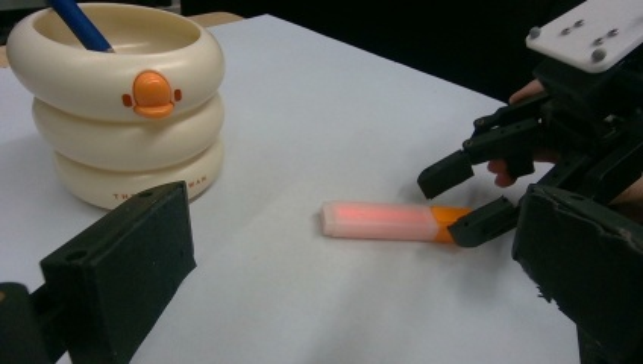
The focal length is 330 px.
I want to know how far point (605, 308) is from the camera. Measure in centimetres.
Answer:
Somewhere near 6.4 centimetres.
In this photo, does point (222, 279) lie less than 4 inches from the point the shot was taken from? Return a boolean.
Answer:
False
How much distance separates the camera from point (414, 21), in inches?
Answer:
Maybe 36.4 inches.
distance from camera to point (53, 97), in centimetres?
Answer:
15.1 centimetres, roughly.
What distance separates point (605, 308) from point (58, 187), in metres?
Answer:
They're about 0.269 metres apart.
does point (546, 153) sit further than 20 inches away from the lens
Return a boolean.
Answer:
False
